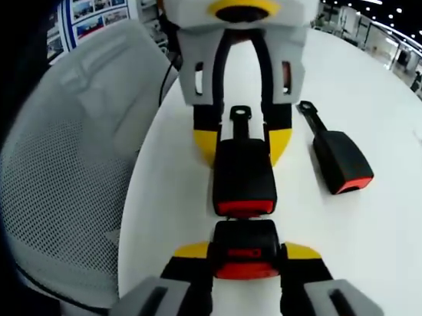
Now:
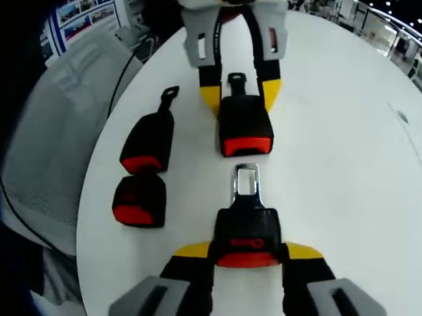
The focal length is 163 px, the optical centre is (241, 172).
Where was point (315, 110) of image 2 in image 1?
[374, 146]
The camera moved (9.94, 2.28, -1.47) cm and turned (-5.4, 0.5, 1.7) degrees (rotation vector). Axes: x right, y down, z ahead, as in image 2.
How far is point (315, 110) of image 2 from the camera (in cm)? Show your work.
Same point in image 1: (374, 146)
Lens distortion: too large to triangulate
Estimated depth ≈ 19.6 cm
